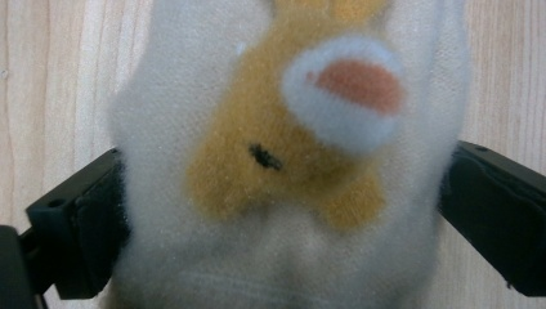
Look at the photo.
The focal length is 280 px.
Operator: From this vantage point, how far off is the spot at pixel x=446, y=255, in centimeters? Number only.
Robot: 9.1
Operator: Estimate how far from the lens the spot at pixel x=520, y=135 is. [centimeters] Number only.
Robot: 9.7
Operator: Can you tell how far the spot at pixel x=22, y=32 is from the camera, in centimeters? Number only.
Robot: 10.1
